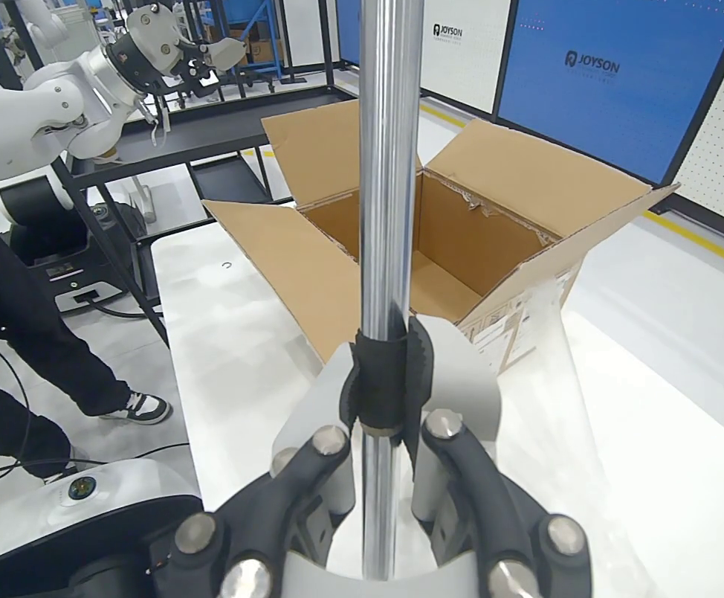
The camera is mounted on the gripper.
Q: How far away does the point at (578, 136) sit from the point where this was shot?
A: 220 cm
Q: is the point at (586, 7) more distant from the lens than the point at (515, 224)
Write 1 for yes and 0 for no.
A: 1
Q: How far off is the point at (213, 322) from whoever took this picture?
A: 59 cm
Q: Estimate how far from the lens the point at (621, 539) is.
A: 30 cm
